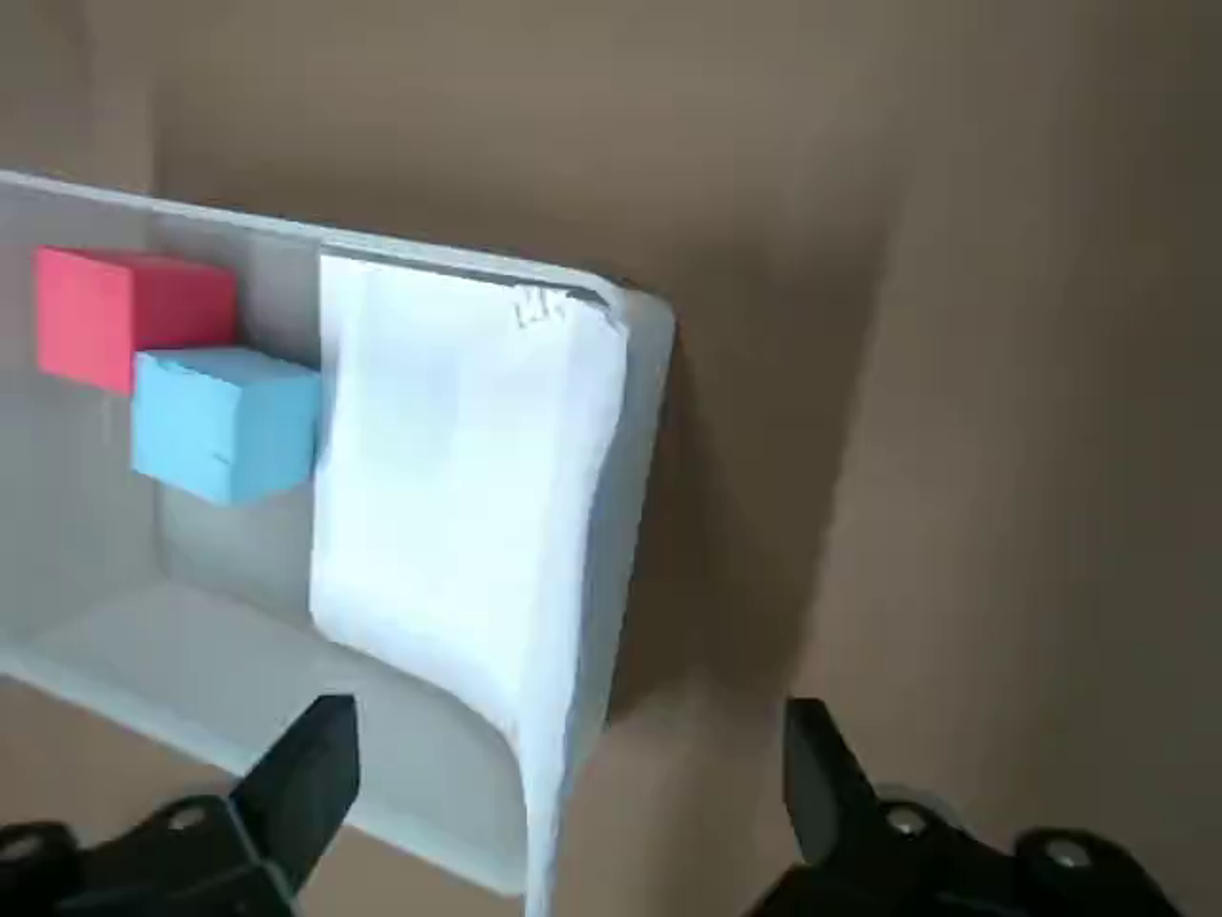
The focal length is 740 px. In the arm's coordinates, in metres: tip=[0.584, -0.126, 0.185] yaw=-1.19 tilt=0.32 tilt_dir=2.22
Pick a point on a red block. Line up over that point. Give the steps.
Red block: at (134, 316)
Going straight down, the gripper lands at: (729, 499)
Offset right in the picture ~ -0.271 m
Offset up in the picture ~ 0.083 m
Picture right, in the arm's axes = (cos(yaw), sin(yaw)) = (cos(-1.19), sin(-1.19)) = (0.372, -0.928)
Picture up, in the arm's axes = (-sin(yaw), cos(yaw)) = (0.928, 0.372)
Move = offset right * picture right + offset up * picture up = -0.271 * (0.372, -0.928) + 0.083 * (0.928, 0.372) = (-0.024, 0.282) m
New position = tip + move = (0.584, -0.126) + (-0.024, 0.282) = (0.560, 0.156) m
Distance to move = sqrt((-0.024)**2 + 0.282**2) = 0.283 m
Lined up to begin with (within 0.02 m)? 0.283 >= 0.02, so no
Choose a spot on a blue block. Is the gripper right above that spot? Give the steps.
Blue block: at (226, 426)
Going straight down, the gripper lands at: (729, 499)
Offset right in the picture ~ -0.222 m
Offset up in the picture ~ 0.033 m
Picture right, in the arm's axes = (cos(yaw), sin(yaw)) = (cos(-1.19), sin(-1.19)) = (0.372, -0.928)
Picture up, in the arm's axes = (-sin(yaw), cos(yaw)) = (0.928, 0.372)
Move = offset right * picture right + offset up * picture up = -0.222 * (0.372, -0.928) + 0.033 * (0.928, 0.372) = (-0.052, 0.218) m
New position = tip + move = (0.584, -0.126) + (-0.052, 0.218) = (0.532, 0.092) m
Distance to move = sqrt((-0.052)**2 + 0.218**2) = 0.224 m
Lined up (within 0.02 m)? 0.224 >= 0.02, so no
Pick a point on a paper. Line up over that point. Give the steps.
Paper: at (461, 480)
Going straight down, the gripper lands at: (729, 499)
Offset right in the picture ~ -0.134 m
Offset up in the picture ~ 0.001 m
Picture right, in the arm's axes = (cos(yaw), sin(yaw)) = (cos(-1.19), sin(-1.19)) = (0.372, -0.928)
Picture up, in the arm's axes = (-sin(yaw), cos(yaw)) = (0.928, 0.372)
Move = offset right * picture right + offset up * picture up = -0.134 * (0.372, -0.928) + 0.001 * (0.928, 0.372) = (-0.049, 0.125) m
New position = tip + move = (0.584, -0.126) + (-0.049, 0.125) = (0.535, -0.001) m
Distance to move = sqrt((-0.049)**2 + 0.125**2) = 0.134 m
Lined up to begin with (within 0.02 m)? 0.134 >= 0.02, so no
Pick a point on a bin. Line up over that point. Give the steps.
Bin: at (231, 640)
Going straight down, the gripper lands at: (729, 499)
Offset right in the picture ~ -0.271 m
Offset up in the picture ~ -0.095 m
Picture right, in the arm's axes = (cos(yaw), sin(yaw)) = (cos(-1.19), sin(-1.19)) = (0.372, -0.928)
Picture up, in the arm's axes = (-sin(yaw), cos(yaw)) = (0.928, 0.372)
Move = offset right * picture right + offset up * picture up = -0.271 * (0.372, -0.928) + (-0.095) * (0.928, 0.372) = (-0.189, 0.216) m
New position = tip + move = (0.584, -0.126) + (-0.189, 0.216) = (0.395, 0.090) m
Distance to move = sqrt((-0.189)**2 + 0.216**2) = 0.287 m
Lined up to begin with (within 0.02 m)? 0.287 >= 0.02, so no
